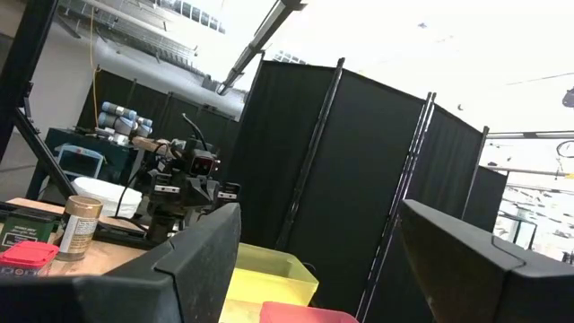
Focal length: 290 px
How far off is the lid @ (30, 254) from the fingertips in each gripper direction?
A. right 34.5 cm, down 18.7 cm and forward 21.2 cm
B. right 34.5 cm, up 18.7 cm and forward 21.2 cm
C. left 34.5 cm, down 18.7 cm and forward 21.2 cm
D. left 34.5 cm, up 18.7 cm and forward 21.2 cm

C

